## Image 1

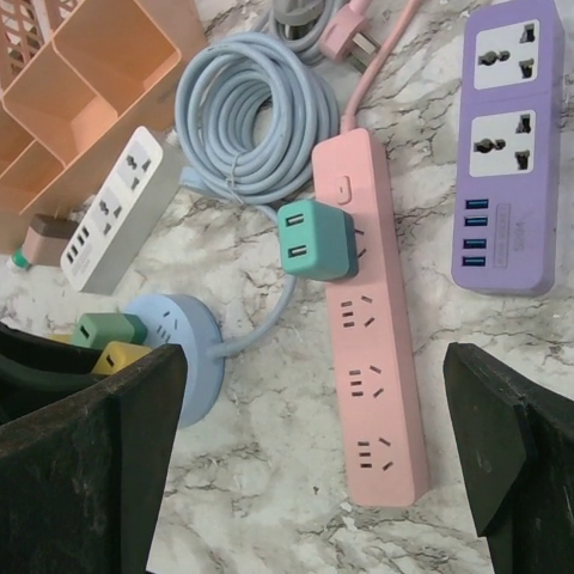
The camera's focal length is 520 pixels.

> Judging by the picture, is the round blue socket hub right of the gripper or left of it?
left
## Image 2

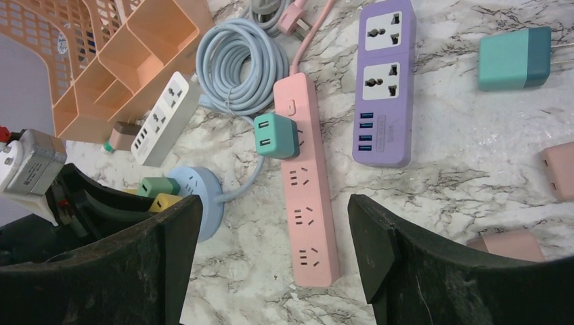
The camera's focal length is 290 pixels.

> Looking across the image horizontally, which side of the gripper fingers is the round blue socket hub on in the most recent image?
left
